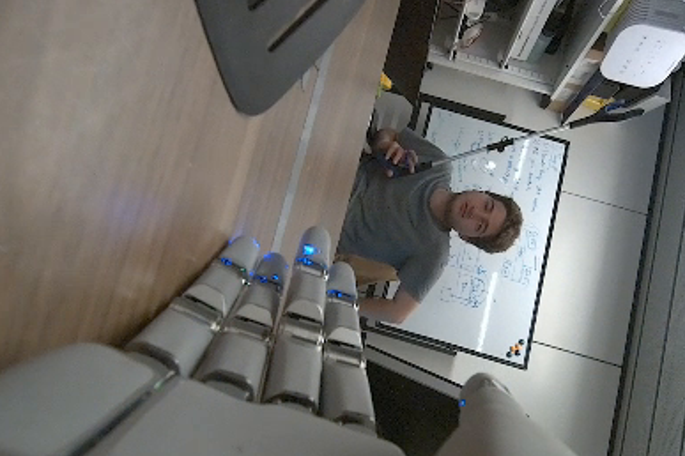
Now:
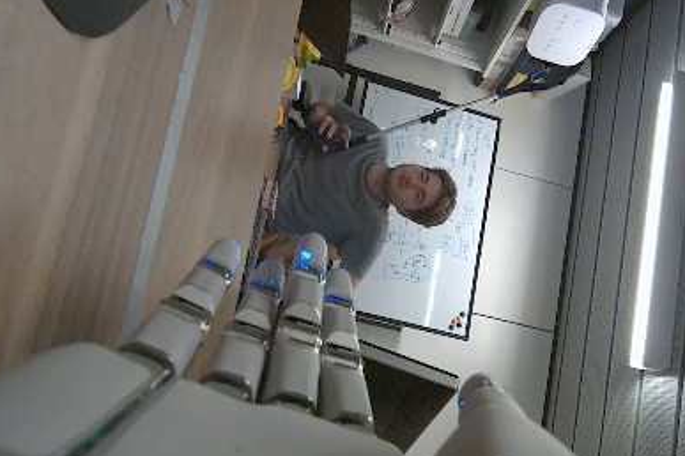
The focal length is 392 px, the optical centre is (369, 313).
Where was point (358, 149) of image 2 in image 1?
[423, 174]
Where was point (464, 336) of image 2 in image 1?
[522, 365]
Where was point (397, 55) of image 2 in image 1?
[462, 80]
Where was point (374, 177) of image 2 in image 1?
[437, 202]
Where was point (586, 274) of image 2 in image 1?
[662, 306]
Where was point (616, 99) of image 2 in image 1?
out of view
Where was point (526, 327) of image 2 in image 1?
[591, 360]
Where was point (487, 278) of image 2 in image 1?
[549, 306]
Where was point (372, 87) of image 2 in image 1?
[436, 112]
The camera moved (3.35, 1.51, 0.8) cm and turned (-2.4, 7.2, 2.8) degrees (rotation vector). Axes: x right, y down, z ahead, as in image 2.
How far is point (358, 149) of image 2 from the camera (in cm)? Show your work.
In image 1: (423, 174)
Lens distortion: small, but non-square pixels can throw off triangulation
Depth ≈ 144.7 cm
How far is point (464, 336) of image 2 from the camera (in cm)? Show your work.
In image 1: (522, 365)
Lens distortion: small
With the camera's turn undone = (522, 365) rotated by (2.4, -7.2, -2.8) degrees = (469, 341)
Disparity in x = 469 − 464 = 5 px, too small to triangulate
Depth ≈ 228.2 cm
